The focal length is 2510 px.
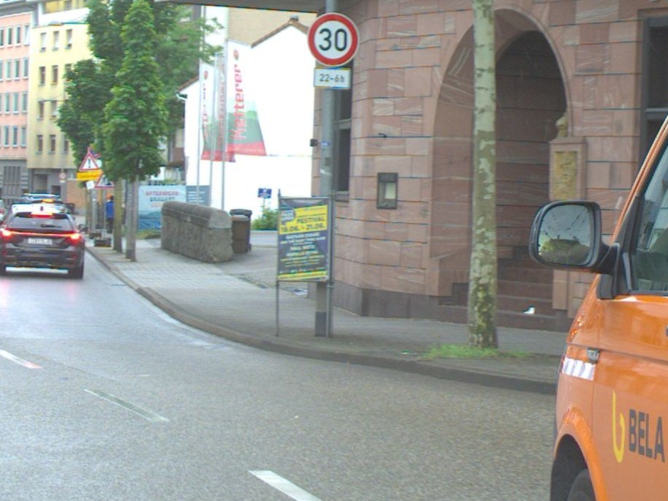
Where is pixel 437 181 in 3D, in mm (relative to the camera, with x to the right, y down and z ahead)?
(1334, -885, 32416)

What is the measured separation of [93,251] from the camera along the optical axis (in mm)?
50436

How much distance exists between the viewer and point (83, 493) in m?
12.1

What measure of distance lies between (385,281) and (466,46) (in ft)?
11.7

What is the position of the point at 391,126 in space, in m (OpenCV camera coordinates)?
(0.77, -1.65, 33.46)

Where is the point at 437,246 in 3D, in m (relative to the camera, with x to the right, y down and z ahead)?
(1.33, -0.06, 32.38)

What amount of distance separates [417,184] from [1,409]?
17.0m

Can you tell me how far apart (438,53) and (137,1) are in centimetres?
3944

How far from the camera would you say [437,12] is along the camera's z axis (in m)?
32.4

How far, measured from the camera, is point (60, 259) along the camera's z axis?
51.0 meters

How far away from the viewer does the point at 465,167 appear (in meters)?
32.0

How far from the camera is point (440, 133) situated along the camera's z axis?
32.4 meters

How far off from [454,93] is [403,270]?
2.56 m

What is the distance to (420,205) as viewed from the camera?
32.8 meters

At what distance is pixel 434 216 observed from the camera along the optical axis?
1280 inches

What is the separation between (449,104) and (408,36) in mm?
1386

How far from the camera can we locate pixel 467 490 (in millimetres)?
12233
